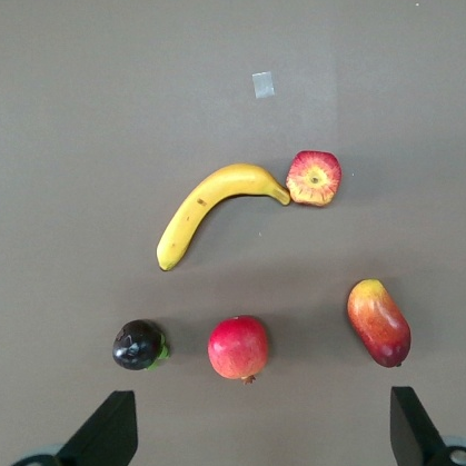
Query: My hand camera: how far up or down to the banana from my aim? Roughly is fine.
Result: 10 cm up.
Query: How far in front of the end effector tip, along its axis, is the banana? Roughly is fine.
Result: 36 cm.
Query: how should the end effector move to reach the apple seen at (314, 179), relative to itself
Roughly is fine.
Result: 3 cm right, then 10 cm up, then 35 cm forward.
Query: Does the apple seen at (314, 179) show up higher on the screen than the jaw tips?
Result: Yes.
